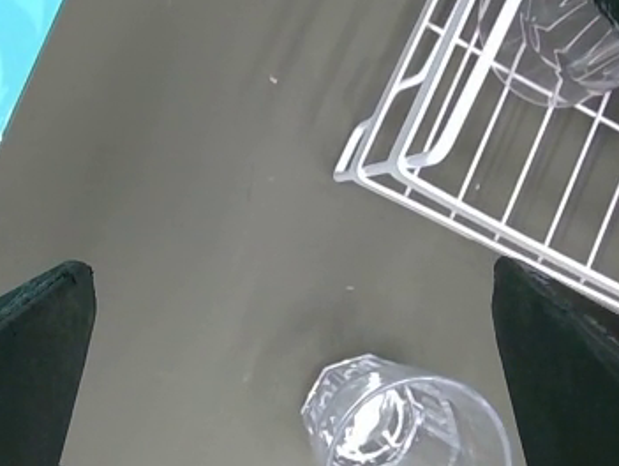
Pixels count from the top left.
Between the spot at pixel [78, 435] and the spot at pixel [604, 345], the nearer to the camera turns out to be the spot at pixel [604, 345].
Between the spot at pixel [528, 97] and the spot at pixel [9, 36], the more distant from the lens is the spot at pixel [528, 97].
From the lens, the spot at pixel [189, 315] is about 0.363 m away.
